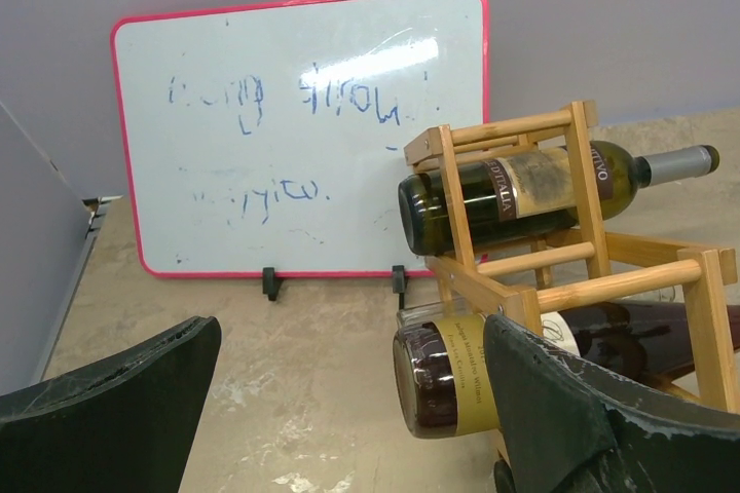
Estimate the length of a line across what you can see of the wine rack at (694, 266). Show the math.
Physical size: about 26.3 cm
Edge pixels: (406, 159), (730, 284)
Size in pixels = sqrt((730 - 406)^2 + (284 - 159)^2) = 347 px
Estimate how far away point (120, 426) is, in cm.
8.9
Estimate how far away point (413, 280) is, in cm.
52.6
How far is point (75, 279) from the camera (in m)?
0.600
